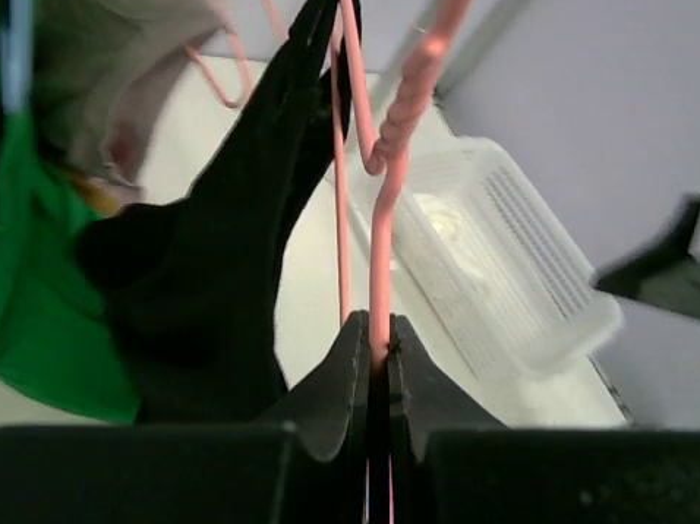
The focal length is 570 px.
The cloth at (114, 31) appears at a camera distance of 39.4 centimeters.
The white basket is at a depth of 88.0 centimeters.
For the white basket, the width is 35.0 centimeters.
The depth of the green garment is 46.2 centimeters.
